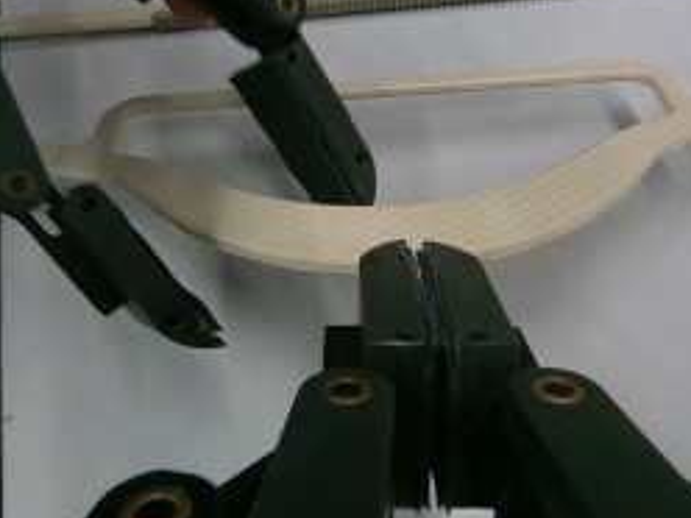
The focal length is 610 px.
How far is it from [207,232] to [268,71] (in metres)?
0.039

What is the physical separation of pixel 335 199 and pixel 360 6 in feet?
0.291

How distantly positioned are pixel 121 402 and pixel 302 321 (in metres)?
0.047

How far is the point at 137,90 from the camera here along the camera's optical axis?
0.636 feet

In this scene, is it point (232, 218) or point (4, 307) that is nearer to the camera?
point (232, 218)

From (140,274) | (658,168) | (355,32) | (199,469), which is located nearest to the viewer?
(140,274)

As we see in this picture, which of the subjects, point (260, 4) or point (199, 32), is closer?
point (260, 4)

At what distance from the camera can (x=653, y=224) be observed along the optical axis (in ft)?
0.508

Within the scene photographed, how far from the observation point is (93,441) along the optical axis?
0.471 feet

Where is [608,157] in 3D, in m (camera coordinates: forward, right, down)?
(0.126, 0.056, -0.022)

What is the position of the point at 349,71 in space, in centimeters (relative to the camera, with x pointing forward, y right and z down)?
(18.9, 0.1, -5.9)

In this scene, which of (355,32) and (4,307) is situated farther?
(355,32)

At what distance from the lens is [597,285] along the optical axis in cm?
14.9

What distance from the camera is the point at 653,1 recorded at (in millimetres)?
191

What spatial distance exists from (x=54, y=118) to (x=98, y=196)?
115mm

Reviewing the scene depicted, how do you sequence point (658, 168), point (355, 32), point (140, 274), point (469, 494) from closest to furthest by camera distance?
point (469, 494) → point (140, 274) → point (658, 168) → point (355, 32)

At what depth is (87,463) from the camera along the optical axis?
141mm

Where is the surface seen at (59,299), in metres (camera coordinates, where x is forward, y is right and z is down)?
(0.162, -0.075, 0.011)

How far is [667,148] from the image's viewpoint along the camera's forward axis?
0.135 metres

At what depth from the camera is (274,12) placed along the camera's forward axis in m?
0.124

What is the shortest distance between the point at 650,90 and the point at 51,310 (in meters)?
0.178

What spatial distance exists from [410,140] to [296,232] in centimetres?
7.5

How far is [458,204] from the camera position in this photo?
113 millimetres
